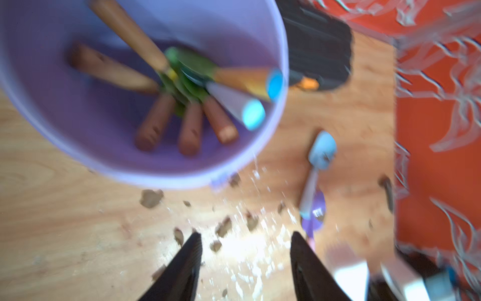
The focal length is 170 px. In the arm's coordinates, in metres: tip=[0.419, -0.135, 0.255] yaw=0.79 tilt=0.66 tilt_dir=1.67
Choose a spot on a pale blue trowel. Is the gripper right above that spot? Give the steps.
Pale blue trowel: at (323, 151)
Where the gripper would land: (186, 178)
Error right in the picture ≈ 0.335 m
Error up in the picture ≈ 0.043 m
Picture right, in the arm's axes = (cos(yaw), sin(yaw)) = (cos(0.79), sin(0.79)) = (0.704, 0.710)
Picture up, in the arm's axes = (-sin(yaw), cos(yaw)) = (-0.710, 0.704)
Move = error right × picture right + error up × picture up = 0.335 × (0.704, 0.710) + 0.043 × (-0.710, 0.704) = (0.205, 0.268) m
Target = tip + move = (0.419, -0.135) + (0.205, 0.268) = (0.624, 0.133) m
Length of the move = √(0.205² + 0.268²) = 0.337 m
Lined up (within 0.02 m)? 0.337 ≥ 0.02, so no
